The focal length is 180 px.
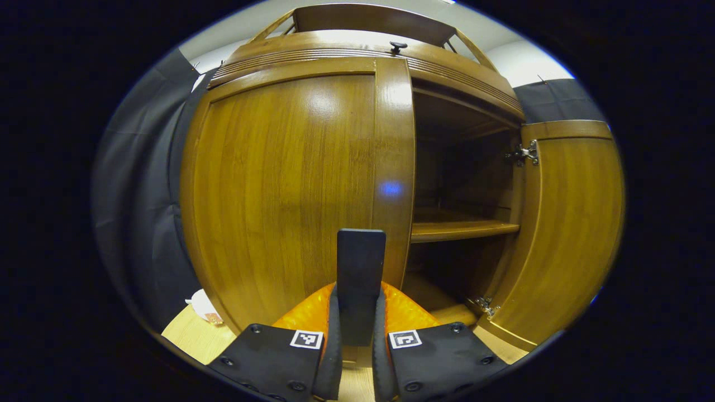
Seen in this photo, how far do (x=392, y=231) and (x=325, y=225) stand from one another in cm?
6.7

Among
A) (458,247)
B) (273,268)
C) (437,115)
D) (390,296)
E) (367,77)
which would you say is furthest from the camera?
(458,247)

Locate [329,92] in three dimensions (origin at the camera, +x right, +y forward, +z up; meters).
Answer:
(-0.030, 0.160, 0.137)

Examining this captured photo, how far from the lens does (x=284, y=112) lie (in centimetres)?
16.5

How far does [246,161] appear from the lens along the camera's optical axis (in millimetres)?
171

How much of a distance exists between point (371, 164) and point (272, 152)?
10.7cm

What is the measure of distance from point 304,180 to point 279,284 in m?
0.148

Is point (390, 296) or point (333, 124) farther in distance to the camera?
point (333, 124)

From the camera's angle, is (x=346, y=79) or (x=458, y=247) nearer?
(x=346, y=79)

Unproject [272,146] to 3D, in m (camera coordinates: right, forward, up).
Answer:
(-0.092, 0.170, 0.069)

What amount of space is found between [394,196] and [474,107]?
255 millimetres

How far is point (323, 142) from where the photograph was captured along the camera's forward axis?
6.68 inches

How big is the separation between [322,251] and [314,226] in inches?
1.24

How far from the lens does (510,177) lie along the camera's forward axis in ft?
0.871

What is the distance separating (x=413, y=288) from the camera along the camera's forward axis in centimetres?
45.5

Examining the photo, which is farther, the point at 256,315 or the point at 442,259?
the point at 442,259

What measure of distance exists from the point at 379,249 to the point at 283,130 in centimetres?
16.5

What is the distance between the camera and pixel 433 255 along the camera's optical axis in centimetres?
54.8

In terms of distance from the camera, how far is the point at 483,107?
21.3 centimetres

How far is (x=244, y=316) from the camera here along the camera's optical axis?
7.59 inches

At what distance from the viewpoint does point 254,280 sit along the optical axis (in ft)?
0.610

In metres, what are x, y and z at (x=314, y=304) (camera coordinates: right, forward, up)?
(-0.029, 0.101, -0.079)

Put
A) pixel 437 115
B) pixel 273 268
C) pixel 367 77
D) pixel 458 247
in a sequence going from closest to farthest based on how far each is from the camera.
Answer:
pixel 367 77 → pixel 273 268 → pixel 437 115 → pixel 458 247
